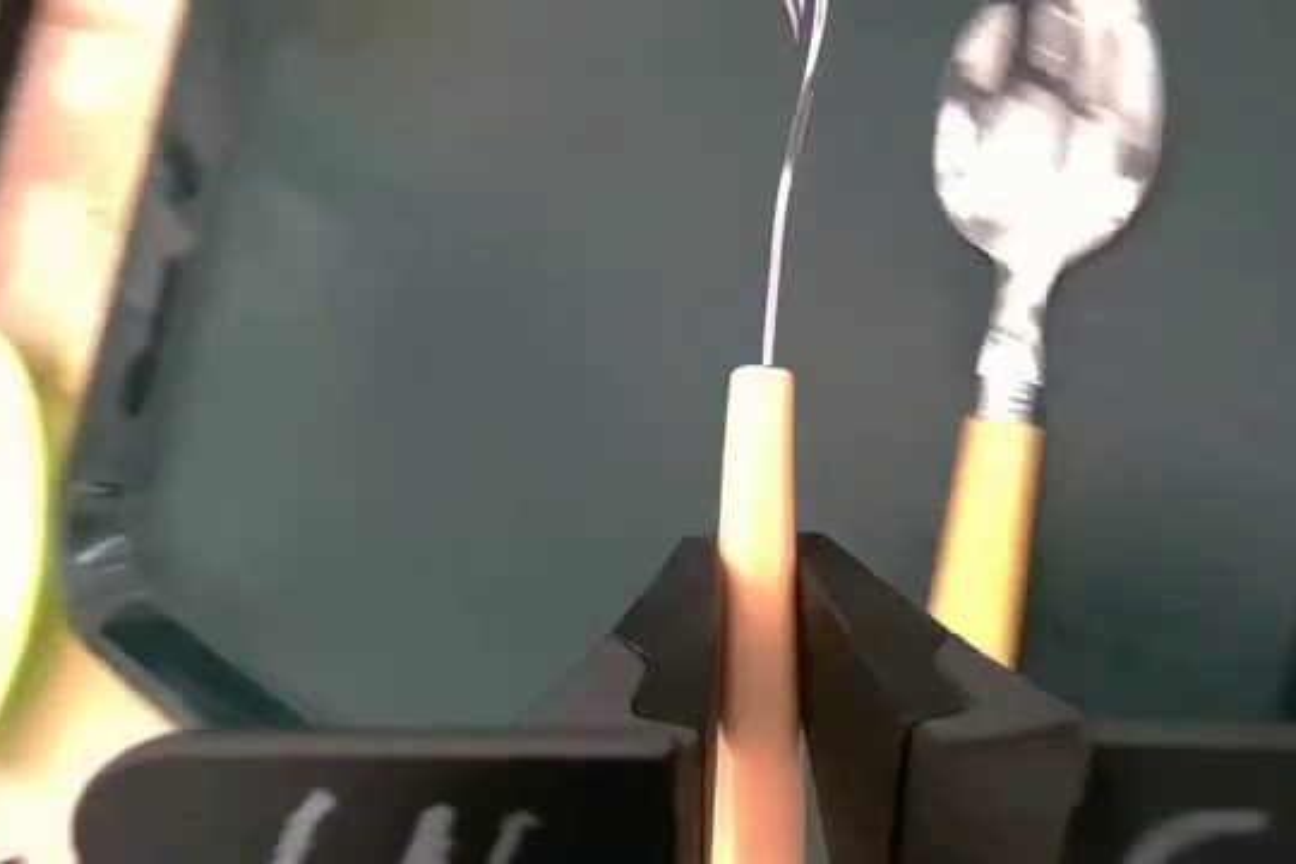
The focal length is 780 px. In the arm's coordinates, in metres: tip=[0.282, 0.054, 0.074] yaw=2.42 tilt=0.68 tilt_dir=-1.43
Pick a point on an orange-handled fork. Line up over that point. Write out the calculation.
Orange-handled fork: at (764, 481)
Going straight down, the gripper lands at: (881, 536)
Offset right in the image ≈ 0.008 m, ignoring height (the point only appears left of the landing spot because of the viewpoint)
Offset up in the image ≈ 0.012 m
Image right, in the arm's axes = (cos(yaw), sin(yaw)) = (cos(2.42), sin(2.42)) = (-0.751, 0.661)
Image up, in the arm's axes = (-sin(yaw), cos(yaw)) = (-0.661, -0.751)
Move = offset right * image right + offset up * image up = 0.008 * (-0.751, 0.661) + 0.012 * (-0.661, -0.751) = (-0.014, -0.004) m
New position = tip + move = (0.282, 0.054) + (-0.014, -0.004) = (0.268, 0.050) m
Distance to move = sqrt((-0.014)^2 + (-0.004)^2) = 0.015 m
Lined up before the move (within 0.02 m)? 0.015 < 0.02, so yes
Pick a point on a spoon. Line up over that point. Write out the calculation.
Spoon: at (1038, 145)
Going straight down, the gripper lands at: (881, 536)
Offset right in the image ≈ 0.034 m
Offset up in the image ≈ 0.081 m
Image right, in the arm's axes = (cos(yaw), sin(yaw)) = (cos(2.42), sin(2.42)) = (-0.751, 0.661)
Image up, in the arm's axes = (-sin(yaw), cos(yaw)) = (-0.661, -0.751)
Move = offset right * image right + offset up * image up = 0.034 * (-0.751, 0.661) + 0.081 * (-0.661, -0.751) = (-0.079, -0.038) m
New position = tip + move = (0.282, 0.054) + (-0.079, -0.038) = (0.203, 0.016) m
Distance to move = sqrt((-0.079)^2 + (-0.038)^2) = 0.088 m
Lined up before the move (within 0.02 m)? 0.088 >= 0.02, so no
